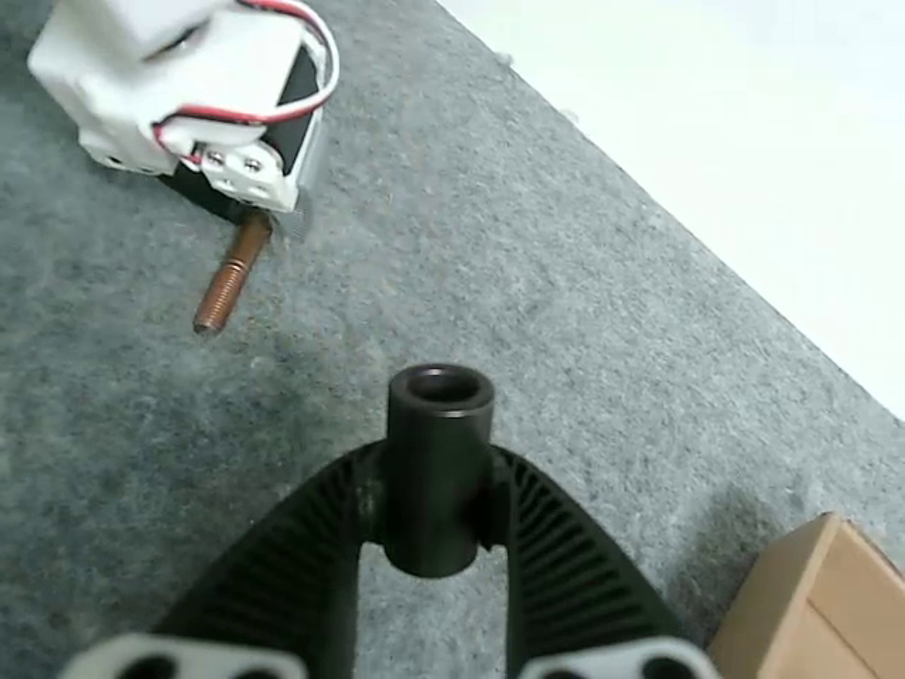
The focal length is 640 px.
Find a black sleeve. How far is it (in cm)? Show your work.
Location: (437, 464)
Edge pixels: (434, 578), (438, 364)
Apparent span = √((438 - 434)² + (578 - 364)²) = 214 px
Physical span ≈ 4.1 cm
Distance = focal length · physical span / apparent span = 640 · 4.1 / 214 = 12.3 cm
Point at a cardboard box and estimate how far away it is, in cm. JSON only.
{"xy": [822, 601], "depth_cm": 26.9}
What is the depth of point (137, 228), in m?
0.227
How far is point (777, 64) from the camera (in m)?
0.375
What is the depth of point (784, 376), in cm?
38.5
